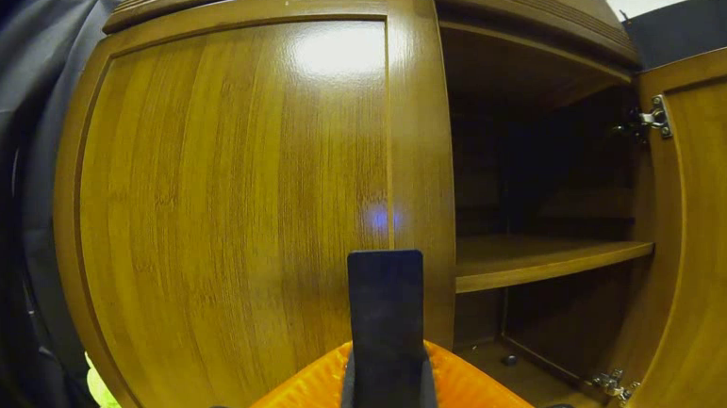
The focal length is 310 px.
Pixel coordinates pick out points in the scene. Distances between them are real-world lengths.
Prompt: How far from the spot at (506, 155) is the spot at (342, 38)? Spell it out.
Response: forty-five centimetres

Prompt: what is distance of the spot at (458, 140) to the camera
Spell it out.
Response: fifty centimetres

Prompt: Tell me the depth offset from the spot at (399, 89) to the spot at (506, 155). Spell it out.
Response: thirty-six centimetres

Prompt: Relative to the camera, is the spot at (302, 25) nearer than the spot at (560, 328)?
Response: yes

